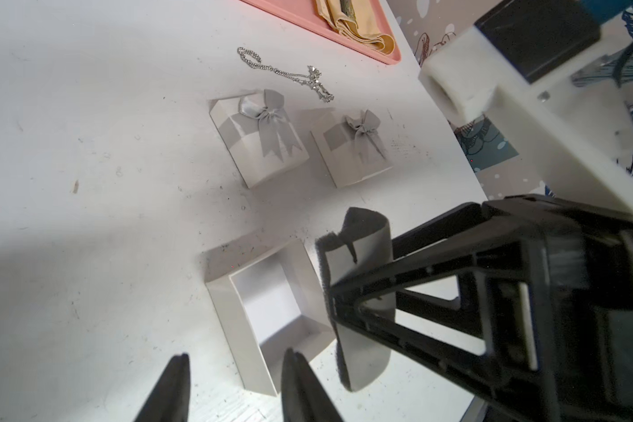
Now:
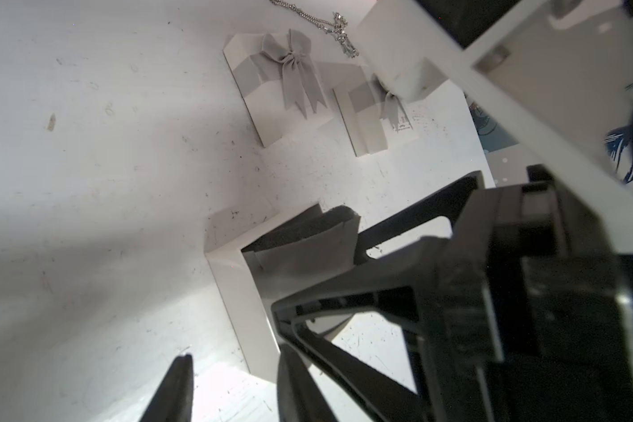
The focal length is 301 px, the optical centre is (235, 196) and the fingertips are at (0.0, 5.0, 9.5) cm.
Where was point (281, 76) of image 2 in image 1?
[258, 129]
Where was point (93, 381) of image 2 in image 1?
[111, 389]
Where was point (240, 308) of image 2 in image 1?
[235, 328]
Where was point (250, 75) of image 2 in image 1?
[232, 131]
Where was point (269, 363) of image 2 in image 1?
[260, 376]
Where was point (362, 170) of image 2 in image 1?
[343, 199]
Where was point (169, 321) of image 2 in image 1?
[172, 340]
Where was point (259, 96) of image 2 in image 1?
[241, 147]
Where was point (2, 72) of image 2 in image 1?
[39, 154]
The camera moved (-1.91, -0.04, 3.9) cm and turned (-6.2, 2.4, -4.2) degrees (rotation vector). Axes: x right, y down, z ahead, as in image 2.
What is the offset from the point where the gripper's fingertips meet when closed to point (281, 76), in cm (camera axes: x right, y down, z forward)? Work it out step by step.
In image 1: (258, 129)
Lens distortion: small
Corrected for the turn = (258, 129) rotated by (6.2, -2.4, 4.2) degrees = (252, 96)
Shift in x = 252 - 281 = -29 px
Pixels from centre = 252 - 235 = 17 px
Depth = (focal length · move right - pixels from centre · move ahead) / shift = (301 · (-1.91) - 17 · 3.9) / (-29) = (-574.91 - 66.3) / (-29) = -641.21 / (-29) = 22.1 cm
Right of the camera ≈ 3.4 cm
Down from the camera ≈ -8.2 cm
Offset = (right, down, depth) - fingertips = (3.4, -8.2, 22.1) - (0.0, 5.0, 9.5) = (3.4, -13.2, 12.6) cm
Between the fingers? no
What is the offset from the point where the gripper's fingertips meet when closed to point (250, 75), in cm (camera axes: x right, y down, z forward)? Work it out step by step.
In image 1: (232, 131)
Lens distortion: small
Corrected for the turn = (232, 131) rotated by (6.2, -2.4, 4.2) degrees = (225, 95)
Shift in x = 225 - 250 = -25 px
Pixels from centre = 225 - 235 = -10 px
Depth = (focal length · move right - pixels from centre · move ahead) / shift = (301 · (-1.91) - (-10) · 3.9) / (-25) = (-574.91 - (-39)) / (-25) = -535.91 / (-25) = 21.4 cm
Right of the camera ≈ 1.1 cm
Down from the camera ≈ -8.0 cm
Offset = (right, down, depth) - fingertips = (1.1, -8.0, 21.4) - (0.0, 5.0, 9.5) = (1.1, -13.0, 11.9) cm
Between the fingers? no
